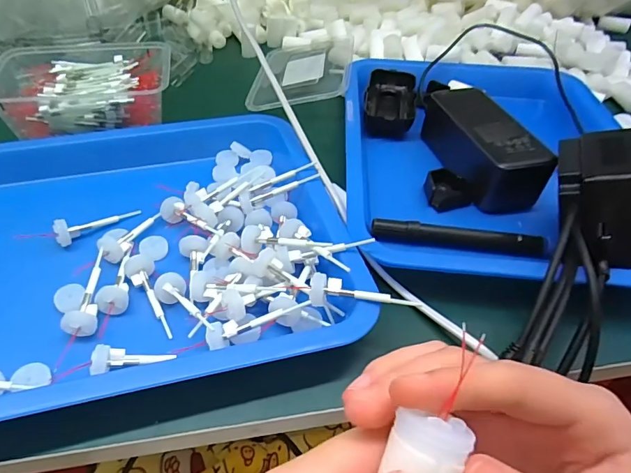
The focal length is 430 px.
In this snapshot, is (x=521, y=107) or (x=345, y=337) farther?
(x=521, y=107)

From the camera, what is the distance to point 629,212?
11.59 inches

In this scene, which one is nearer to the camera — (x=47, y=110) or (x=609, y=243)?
(x=609, y=243)

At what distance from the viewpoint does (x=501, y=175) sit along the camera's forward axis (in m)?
0.35

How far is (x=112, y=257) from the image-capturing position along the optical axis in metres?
0.30

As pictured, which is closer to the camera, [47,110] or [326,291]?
[326,291]

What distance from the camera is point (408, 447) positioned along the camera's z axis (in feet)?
0.39

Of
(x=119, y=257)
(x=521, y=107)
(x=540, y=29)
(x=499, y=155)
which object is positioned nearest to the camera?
(x=119, y=257)

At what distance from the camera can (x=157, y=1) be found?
64.2cm

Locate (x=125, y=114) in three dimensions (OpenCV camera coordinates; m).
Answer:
(-0.185, -0.119, 0.404)

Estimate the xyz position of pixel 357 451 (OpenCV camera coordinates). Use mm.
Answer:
(12, 65, 133)

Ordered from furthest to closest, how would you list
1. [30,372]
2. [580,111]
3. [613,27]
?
[613,27], [580,111], [30,372]

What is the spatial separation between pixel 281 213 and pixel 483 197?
0.17 metres

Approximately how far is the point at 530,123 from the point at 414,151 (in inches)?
6.36

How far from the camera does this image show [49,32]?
1.748 ft

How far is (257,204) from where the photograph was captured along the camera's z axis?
346 mm

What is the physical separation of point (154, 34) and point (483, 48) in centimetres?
44.3

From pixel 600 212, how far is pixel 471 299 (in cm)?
10.1

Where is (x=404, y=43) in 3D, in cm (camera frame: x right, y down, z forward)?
(11.2, -24.7, 56.6)

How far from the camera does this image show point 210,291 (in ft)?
0.93

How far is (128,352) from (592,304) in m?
0.28

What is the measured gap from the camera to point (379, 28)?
1.960ft

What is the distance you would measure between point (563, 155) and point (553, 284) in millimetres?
104
